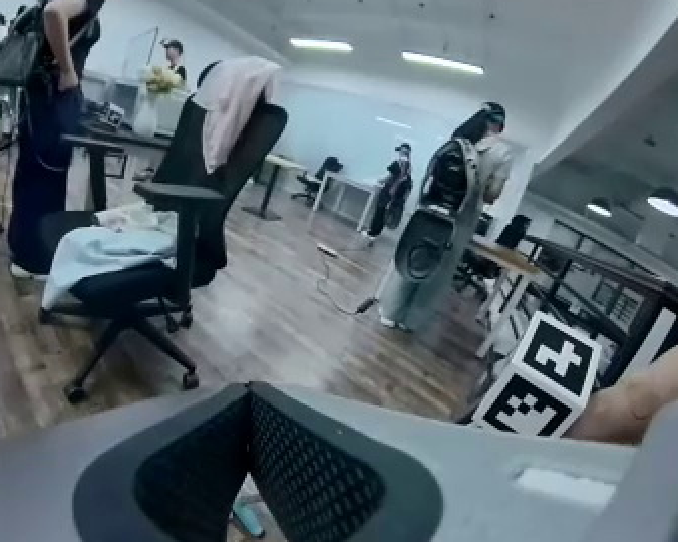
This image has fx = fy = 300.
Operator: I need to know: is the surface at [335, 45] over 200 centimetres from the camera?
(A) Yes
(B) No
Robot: A
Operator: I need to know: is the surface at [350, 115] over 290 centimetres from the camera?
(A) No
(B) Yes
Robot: B
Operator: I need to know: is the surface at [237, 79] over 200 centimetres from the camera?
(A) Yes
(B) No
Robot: B
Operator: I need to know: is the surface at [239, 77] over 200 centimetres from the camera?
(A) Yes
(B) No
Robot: B
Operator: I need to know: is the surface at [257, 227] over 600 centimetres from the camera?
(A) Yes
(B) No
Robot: B
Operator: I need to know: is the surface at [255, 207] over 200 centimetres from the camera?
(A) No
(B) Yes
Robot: B
